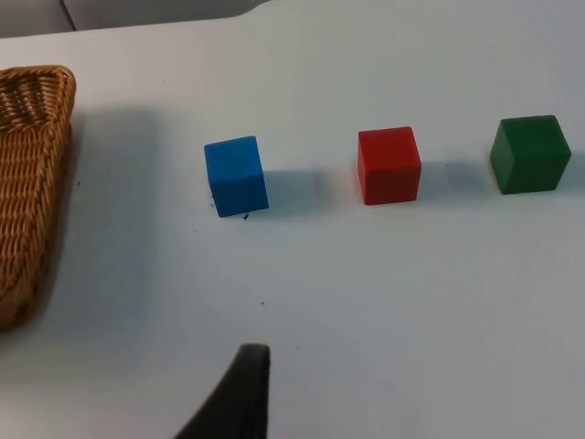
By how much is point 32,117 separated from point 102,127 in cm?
7.0

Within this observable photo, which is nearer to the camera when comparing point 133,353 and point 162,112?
point 133,353

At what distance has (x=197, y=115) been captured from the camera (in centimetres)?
60.2

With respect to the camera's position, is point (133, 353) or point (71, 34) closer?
point (133, 353)

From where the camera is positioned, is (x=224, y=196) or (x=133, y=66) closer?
(x=224, y=196)

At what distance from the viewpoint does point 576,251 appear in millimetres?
470

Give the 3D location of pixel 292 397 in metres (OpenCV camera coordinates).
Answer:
(0.000, 0.121, 0.418)

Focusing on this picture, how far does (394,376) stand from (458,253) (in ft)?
0.411

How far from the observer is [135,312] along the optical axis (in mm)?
471

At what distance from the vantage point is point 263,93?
0.614m

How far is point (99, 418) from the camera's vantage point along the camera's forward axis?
0.421m

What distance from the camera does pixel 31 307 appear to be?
18.84 inches

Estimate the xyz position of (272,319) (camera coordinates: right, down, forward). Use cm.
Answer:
(-1.6, 6.9, 45.6)

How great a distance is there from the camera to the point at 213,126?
0.591 metres

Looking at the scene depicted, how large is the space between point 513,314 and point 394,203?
141 mm

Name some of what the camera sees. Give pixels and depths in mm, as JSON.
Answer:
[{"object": "blue cube", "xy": [236, 176], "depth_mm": 486}, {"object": "green cube", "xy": [529, 154], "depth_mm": 471}, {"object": "red cube", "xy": [390, 165], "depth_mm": 478}]

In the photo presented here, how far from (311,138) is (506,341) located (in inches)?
10.66

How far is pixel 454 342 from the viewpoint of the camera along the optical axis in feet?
1.419
